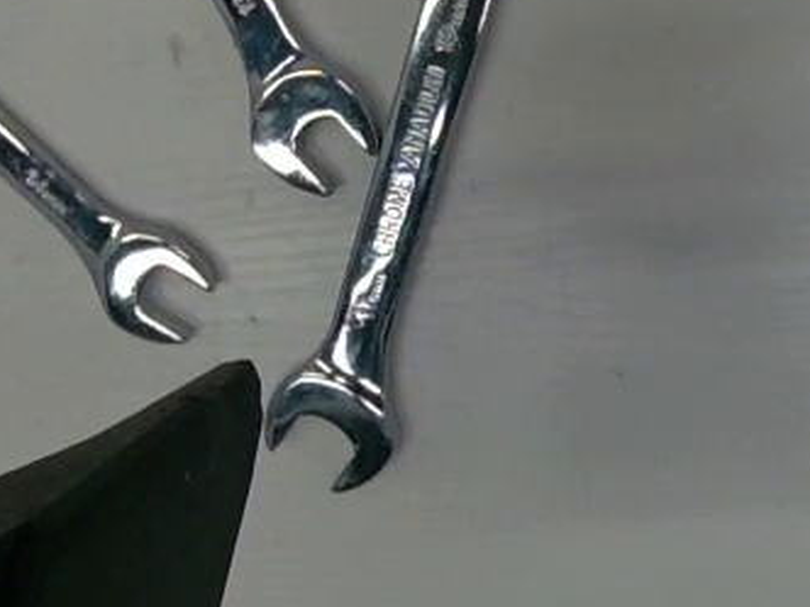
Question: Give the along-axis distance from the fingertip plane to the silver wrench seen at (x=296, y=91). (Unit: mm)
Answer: Looks like 89 millimetres.

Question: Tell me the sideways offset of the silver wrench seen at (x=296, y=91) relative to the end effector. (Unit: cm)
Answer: 5.4 centimetres left, roughly.

